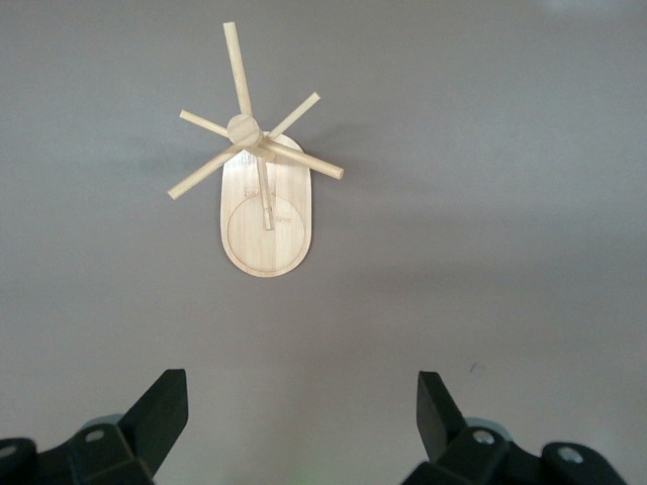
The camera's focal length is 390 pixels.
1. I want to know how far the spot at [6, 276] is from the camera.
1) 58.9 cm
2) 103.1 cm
1
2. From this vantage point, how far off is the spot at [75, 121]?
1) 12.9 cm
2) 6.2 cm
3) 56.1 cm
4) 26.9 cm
3
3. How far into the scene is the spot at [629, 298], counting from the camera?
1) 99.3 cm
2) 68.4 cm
2
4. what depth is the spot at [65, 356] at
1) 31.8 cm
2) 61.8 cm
2
